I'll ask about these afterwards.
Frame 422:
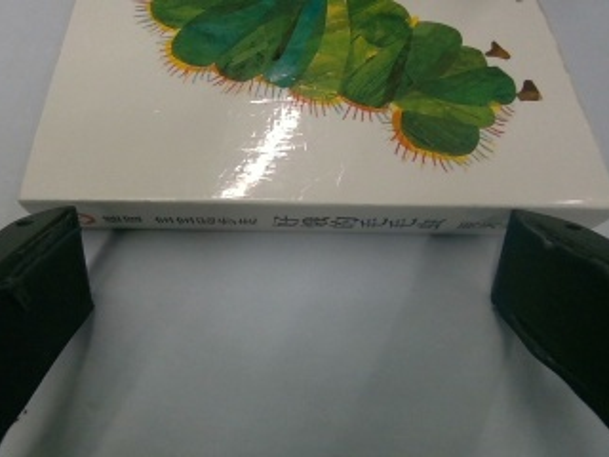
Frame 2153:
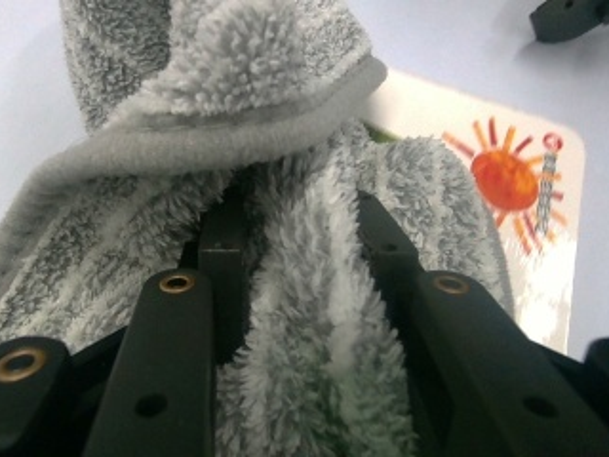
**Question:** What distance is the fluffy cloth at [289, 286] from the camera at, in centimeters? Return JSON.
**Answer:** {"estimate_cm": 8.0}

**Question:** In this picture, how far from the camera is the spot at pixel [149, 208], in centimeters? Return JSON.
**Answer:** {"estimate_cm": 9.1}

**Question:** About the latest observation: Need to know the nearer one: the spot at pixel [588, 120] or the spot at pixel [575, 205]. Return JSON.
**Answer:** {"estimate": "spot at pixel [575, 205]"}

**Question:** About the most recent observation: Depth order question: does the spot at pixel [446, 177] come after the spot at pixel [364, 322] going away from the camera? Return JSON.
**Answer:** {"estimate": true}

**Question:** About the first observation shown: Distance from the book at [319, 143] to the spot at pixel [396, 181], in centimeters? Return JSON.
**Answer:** {"estimate_cm": 1.9}

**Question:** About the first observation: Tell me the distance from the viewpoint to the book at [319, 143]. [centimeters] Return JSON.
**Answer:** {"estimate_cm": 9.5}

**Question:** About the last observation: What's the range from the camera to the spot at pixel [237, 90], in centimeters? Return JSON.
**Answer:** {"estimate_cm": 7.8}

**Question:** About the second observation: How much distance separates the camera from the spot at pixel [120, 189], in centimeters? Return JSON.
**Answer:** {"estimate_cm": 8.8}

